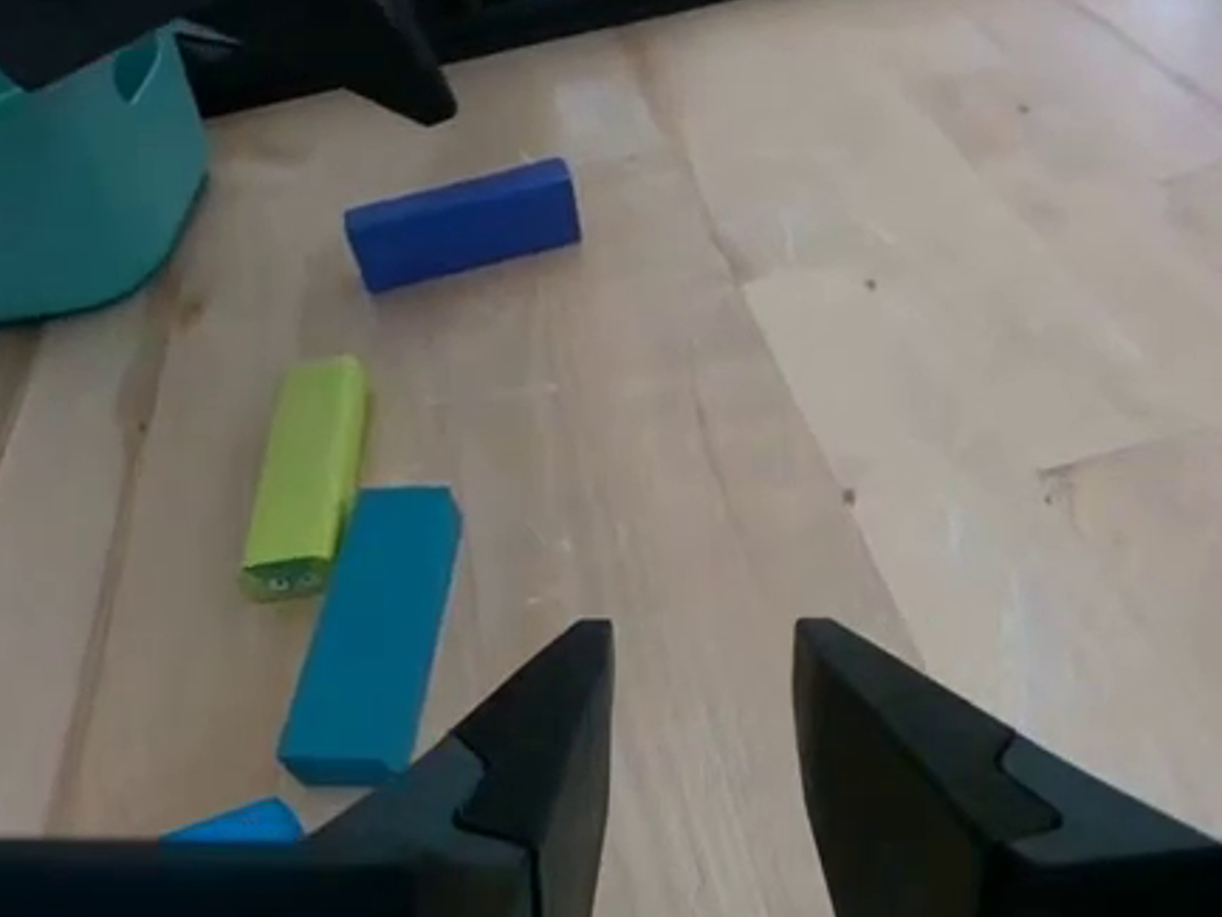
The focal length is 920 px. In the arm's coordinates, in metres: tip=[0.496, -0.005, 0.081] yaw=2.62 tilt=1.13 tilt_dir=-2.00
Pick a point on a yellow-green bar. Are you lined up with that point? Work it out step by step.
Yellow-green bar: at (309, 475)
Going straight down, the gripper lands at: (756, 904)
Error right in the picture ≈ -0.103 m
Error up in the picture ≈ 0.107 m
Picture right, in the arm's axes = (cos(yaw), sin(yaw)) = (cos(2.62), sin(2.62)) = (-0.867, 0.498)
Picture up, in the arm's axes = (-sin(yaw), cos(yaw)) = (-0.498, -0.867)
Move = error right × picture right + error up × picture up = -0.103 × (-0.867, 0.498) + 0.107 × (-0.498, -0.867) = (0.036, -0.144) m
Target = tip + move = (0.496, -0.005) + (0.036, -0.144) = (0.532, -0.149) m
Length of the move = √(0.036² + (-0.144)²) = 0.148 m
Lined up (within 0.02 m)? 0.148 ≥ 0.02, so no
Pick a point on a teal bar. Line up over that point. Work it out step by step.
Teal bar: at (376, 630)
Going straight down, the gripper lands at: (756, 904)
Error right in the picture ≈ -0.076 m
Error up in the picture ≈ 0.058 m
Picture right, in the arm's axes = (cos(yaw), sin(yaw)) = (cos(2.62), sin(2.62)) = (-0.867, 0.498)
Picture up, in the arm's axes = (-sin(yaw), cos(yaw)) = (-0.498, -0.867)
Move = error right × picture right + error up × picture up = -0.076 × (-0.867, 0.498) + 0.058 × (-0.498, -0.867) = (0.037, -0.088) m
Target = tip + move = (0.496, -0.005) + (0.037, -0.088) = (0.533, -0.093) m
Length of the move = √(0.037² + (-0.088)²) = 0.095 m
Lined up before moving (within 0.02 m)? 0.095 ≥ 0.02, so no
